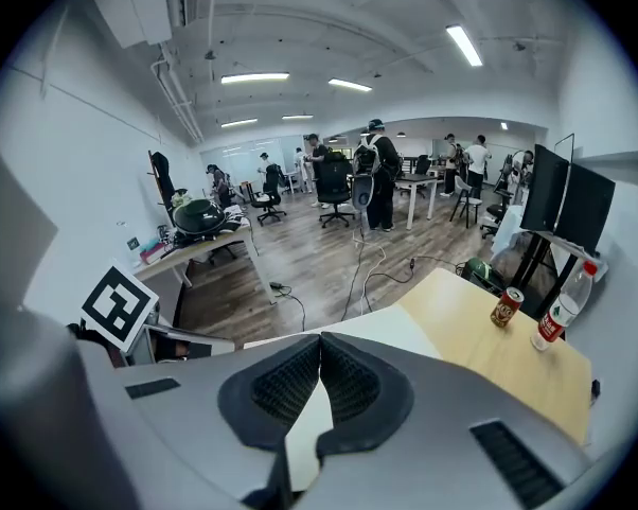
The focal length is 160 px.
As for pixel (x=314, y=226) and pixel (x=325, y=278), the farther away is pixel (x=314, y=226).
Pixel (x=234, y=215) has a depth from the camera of 1.13 m.
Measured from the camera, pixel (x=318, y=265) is 1.81 m away.
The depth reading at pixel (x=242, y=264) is 2.07 m.
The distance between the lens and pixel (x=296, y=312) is 1.31 m.
